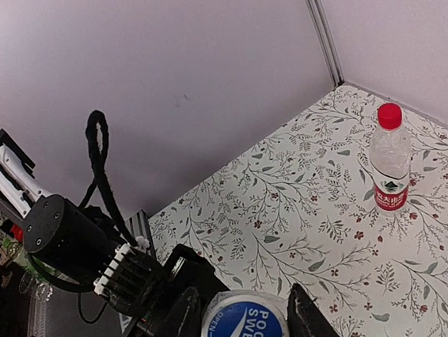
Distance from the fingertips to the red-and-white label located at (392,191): thirty-five centimetres.
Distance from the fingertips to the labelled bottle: thirty centimetres.
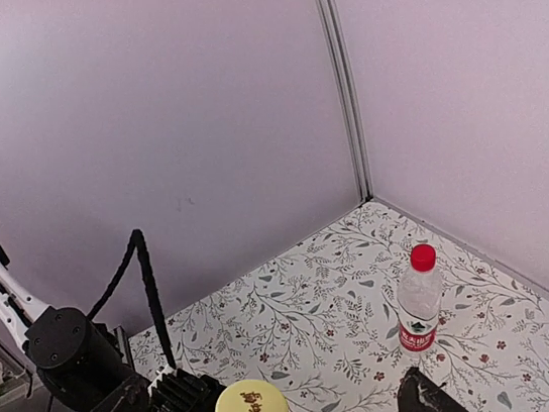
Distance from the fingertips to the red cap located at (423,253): thirty-four centimetres.
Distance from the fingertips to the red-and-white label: forty-two centimetres.
